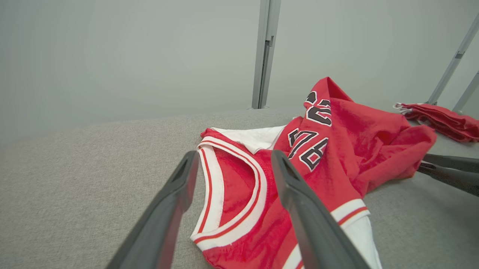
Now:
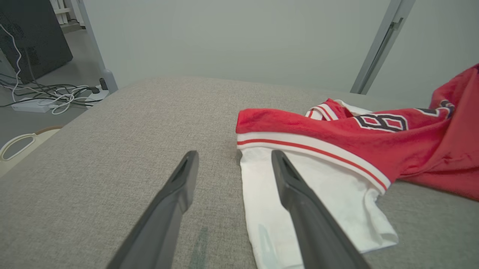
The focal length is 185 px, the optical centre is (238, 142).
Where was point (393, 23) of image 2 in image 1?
[267, 41]
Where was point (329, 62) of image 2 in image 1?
[225, 82]
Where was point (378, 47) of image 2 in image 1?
[262, 62]
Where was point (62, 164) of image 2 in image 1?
out of view
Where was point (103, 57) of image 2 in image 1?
out of view
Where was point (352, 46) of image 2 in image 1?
[240, 65]
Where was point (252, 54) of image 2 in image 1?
[148, 87]
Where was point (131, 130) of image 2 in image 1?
out of view
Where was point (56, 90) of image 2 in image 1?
out of view
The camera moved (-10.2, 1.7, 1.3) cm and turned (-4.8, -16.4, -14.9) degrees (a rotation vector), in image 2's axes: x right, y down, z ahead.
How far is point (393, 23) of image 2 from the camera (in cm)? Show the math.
Match in image 1: (267, 41)
Lens distortion: too large to triangulate
Depth by eye: about 52.6 cm
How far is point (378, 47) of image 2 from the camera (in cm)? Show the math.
Match in image 1: (262, 62)
Lens distortion: too large to triangulate
Depth by eye: about 56.6 cm
